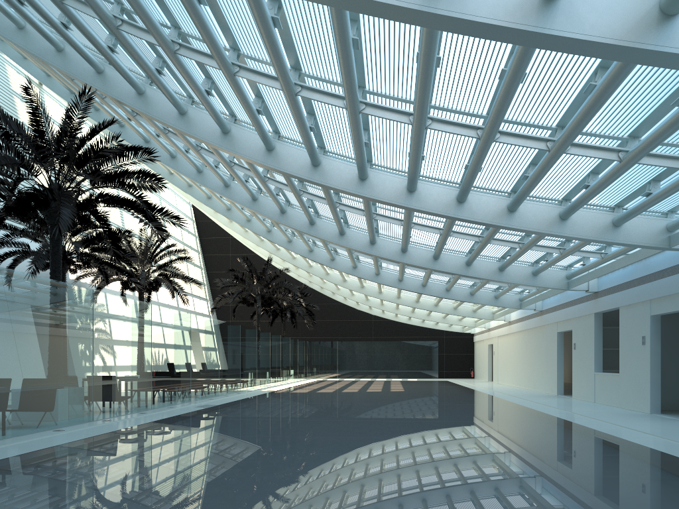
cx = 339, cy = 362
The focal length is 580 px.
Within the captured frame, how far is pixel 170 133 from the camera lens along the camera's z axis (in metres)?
14.7

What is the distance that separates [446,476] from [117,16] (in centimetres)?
795

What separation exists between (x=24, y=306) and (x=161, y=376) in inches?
228

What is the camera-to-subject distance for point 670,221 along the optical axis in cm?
1058

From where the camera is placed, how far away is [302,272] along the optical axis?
3575cm

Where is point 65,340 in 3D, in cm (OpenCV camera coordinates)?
(-502, -39, 1058)

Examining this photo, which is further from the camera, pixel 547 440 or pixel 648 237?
pixel 648 237

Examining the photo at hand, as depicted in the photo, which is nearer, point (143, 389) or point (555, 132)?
point (555, 132)

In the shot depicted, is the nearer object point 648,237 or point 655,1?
point 655,1

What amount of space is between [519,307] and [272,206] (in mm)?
10810

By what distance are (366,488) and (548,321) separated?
58.9 ft

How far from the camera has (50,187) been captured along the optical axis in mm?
12159

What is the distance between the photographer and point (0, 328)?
347 inches

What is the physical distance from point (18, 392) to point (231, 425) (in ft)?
12.1

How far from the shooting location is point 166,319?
15.4 metres

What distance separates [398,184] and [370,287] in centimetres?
1829

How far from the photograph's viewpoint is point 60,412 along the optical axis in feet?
34.1

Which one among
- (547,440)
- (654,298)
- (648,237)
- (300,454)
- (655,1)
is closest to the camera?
(655,1)

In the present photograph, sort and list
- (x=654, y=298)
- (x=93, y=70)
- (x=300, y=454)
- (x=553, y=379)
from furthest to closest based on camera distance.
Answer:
(x=553, y=379) > (x=654, y=298) > (x=93, y=70) > (x=300, y=454)

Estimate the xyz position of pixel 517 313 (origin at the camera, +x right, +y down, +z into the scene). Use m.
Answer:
(8.32, -2.28, 27.00)

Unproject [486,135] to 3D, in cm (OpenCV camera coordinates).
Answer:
(197, -303, 774)

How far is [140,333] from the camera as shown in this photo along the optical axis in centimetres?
1378

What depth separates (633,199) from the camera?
403 inches
